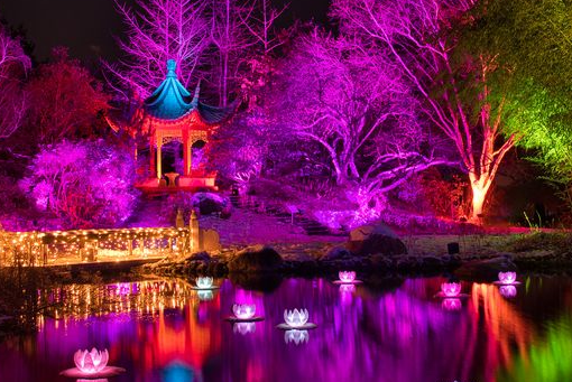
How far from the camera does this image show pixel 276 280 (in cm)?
1147

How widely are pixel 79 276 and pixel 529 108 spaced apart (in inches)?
280

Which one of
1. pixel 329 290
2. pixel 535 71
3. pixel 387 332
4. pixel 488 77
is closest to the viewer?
pixel 387 332

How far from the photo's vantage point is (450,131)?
1980 cm

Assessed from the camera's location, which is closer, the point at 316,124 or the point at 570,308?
the point at 570,308

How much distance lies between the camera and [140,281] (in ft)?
38.6

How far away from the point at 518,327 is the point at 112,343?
312 cm

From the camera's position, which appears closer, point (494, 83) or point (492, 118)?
point (494, 83)

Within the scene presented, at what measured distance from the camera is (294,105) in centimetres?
1975

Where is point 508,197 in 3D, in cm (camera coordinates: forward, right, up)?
(2225, 568, -17)

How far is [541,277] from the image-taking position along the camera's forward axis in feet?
35.7

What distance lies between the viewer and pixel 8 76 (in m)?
20.0

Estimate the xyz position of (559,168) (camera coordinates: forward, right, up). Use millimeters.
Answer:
(14770, 4653, 381)

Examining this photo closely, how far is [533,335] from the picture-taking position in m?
6.51

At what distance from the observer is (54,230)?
14.5 metres

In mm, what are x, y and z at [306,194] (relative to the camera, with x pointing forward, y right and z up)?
(19935, 475, -74)

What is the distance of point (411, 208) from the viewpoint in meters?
21.0

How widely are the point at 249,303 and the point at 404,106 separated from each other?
1176 centimetres

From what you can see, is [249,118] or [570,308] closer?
[570,308]

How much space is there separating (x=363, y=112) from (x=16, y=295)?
12.5 metres

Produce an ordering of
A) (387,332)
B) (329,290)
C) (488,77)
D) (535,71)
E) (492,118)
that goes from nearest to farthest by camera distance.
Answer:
(387,332) → (329,290) → (535,71) → (488,77) → (492,118)

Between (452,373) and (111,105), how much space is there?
1955 cm

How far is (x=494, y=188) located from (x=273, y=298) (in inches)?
545
